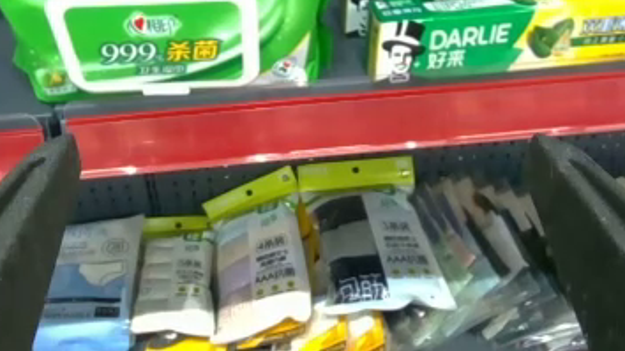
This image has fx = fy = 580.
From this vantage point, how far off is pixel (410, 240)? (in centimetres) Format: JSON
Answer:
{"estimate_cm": 75}
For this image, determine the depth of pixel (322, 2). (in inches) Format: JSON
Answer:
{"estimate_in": 14}
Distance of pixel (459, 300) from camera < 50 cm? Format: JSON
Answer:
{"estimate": false}
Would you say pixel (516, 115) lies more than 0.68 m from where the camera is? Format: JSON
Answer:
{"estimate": false}
